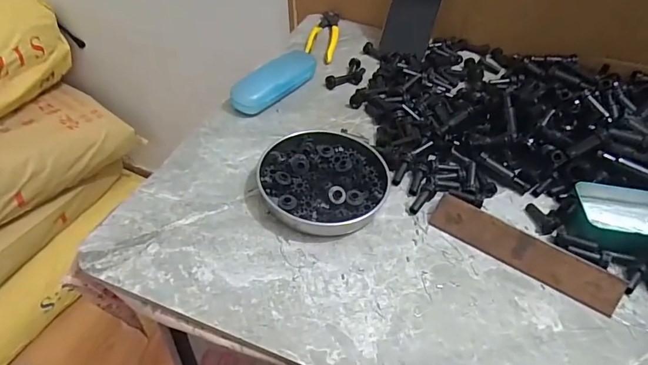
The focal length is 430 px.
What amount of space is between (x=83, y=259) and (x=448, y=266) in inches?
13.63

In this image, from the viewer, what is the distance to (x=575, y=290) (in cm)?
40.8

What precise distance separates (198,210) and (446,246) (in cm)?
26.0

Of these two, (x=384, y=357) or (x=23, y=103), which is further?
(x=23, y=103)

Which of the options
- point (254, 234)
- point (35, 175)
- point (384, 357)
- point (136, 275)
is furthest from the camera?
point (35, 175)

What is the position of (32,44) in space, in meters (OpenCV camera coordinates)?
(-0.690, -0.326, 1.017)

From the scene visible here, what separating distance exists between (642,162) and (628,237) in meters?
0.112

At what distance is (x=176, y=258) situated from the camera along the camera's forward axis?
406 millimetres

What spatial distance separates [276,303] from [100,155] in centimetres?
93.1

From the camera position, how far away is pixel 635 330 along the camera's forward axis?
38.9cm

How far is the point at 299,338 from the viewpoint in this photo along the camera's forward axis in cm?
35.8

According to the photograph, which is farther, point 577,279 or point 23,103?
point 23,103

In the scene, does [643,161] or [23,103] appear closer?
[643,161]

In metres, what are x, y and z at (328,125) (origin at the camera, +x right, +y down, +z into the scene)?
(0.007, -0.077, 0.579)

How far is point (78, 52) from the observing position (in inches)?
46.14

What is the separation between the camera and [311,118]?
0.585m

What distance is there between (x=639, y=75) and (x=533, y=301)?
49.5cm

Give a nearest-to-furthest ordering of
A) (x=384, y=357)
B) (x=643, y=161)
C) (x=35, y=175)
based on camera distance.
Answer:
1. (x=384, y=357)
2. (x=643, y=161)
3. (x=35, y=175)

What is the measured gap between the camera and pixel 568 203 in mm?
459

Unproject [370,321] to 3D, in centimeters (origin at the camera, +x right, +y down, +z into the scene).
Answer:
(4.0, 12.1, 37.6)

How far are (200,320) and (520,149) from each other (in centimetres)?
41.5

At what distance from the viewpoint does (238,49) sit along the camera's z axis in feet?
3.686

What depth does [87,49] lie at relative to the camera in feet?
3.860
